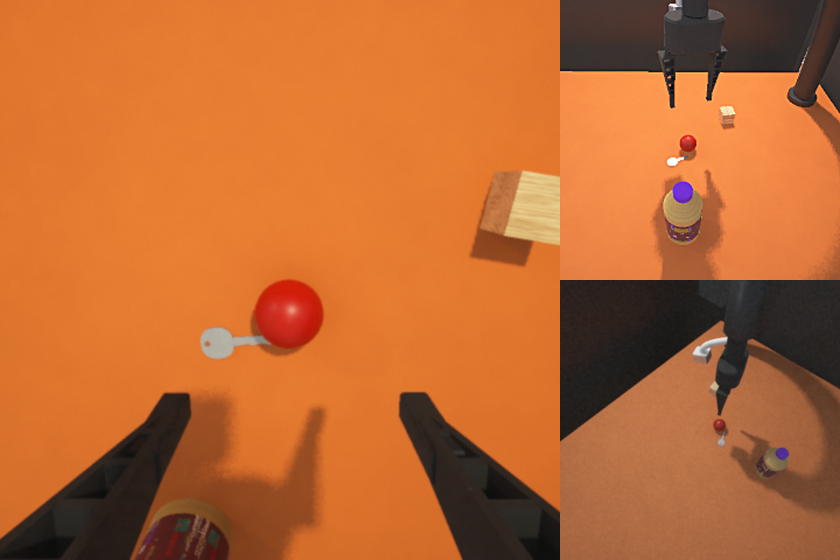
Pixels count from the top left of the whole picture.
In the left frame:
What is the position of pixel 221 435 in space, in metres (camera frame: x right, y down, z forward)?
(-0.042, 0.113, 0.314)

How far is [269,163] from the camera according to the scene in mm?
269

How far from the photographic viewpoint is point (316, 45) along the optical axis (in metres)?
0.252

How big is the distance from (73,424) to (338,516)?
208 mm

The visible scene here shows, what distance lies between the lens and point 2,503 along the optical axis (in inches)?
13.40

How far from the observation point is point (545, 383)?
0.289 meters

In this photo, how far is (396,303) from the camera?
0.930 feet

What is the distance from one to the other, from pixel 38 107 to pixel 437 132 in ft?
0.803

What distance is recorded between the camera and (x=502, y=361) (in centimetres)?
28.8

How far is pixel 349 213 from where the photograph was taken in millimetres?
272

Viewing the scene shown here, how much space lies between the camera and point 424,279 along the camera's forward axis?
0.279m

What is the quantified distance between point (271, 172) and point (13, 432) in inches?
10.57

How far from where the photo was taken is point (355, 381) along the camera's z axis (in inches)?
11.73

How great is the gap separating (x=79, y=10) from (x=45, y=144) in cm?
8.1

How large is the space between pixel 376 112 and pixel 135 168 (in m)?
0.152

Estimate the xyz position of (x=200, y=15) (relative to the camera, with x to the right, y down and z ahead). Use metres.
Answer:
(-0.045, -0.154, 0.252)

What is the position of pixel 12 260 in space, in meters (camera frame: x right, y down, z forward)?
(-0.179, -0.013, 0.294)
